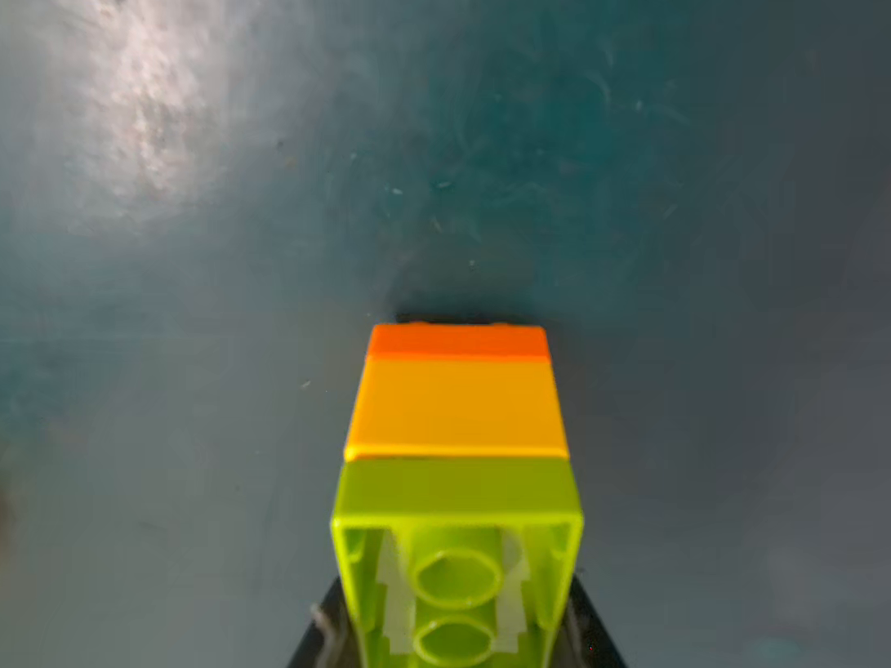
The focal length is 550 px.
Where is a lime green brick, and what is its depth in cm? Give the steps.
Pixel: (458, 535)
Opposite edges: (349, 607), (563, 607)
Size in the image = 563 - 349 = 214 px
Actual size ≈ 3.1 cm
Distance = focal length * actual size / size in the image = 550 * 3.1 / 214 = 8.0 cm
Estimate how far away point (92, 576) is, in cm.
15.5
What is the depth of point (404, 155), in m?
0.095
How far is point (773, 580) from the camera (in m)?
0.152
